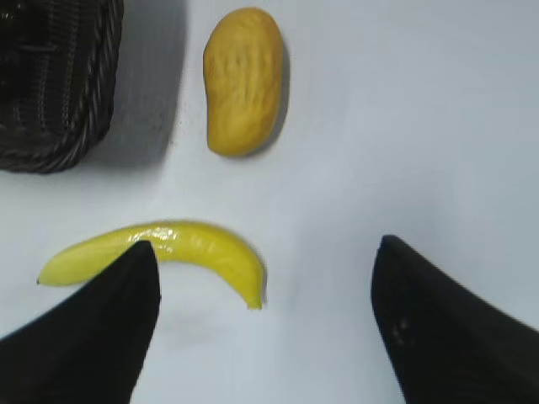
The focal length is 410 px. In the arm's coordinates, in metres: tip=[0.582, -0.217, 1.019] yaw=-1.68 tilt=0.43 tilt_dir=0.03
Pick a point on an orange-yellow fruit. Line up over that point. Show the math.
Orange-yellow fruit: pixel (242, 80)
Going straight down, the gripper lands at: (279, 217)
Error right in the picture ~ -0.024 m
Error up in the picture ~ 0.101 m
Picture right, in the arm's axes = (cos(yaw), sin(yaw)) = (cos(-1.68), sin(-1.68)) = (-0.109, -0.994)
Picture up, in the arm's axes = (-sin(yaw), cos(yaw)) = (0.994, -0.109)
Move = error right * picture right + error up * picture up = -0.024 * (-0.109, -0.994) + 0.101 * (0.994, -0.109) = (0.103, 0.013) m
Goal = tip + move = (0.582, -0.217) + (0.103, 0.013) = (0.685, -0.204) m
Length of the move = sqrt(0.103**2 + 0.013**2) = 0.104 m
Lined up before moving (within 0.02 m)? 0.104 >= 0.02, so no
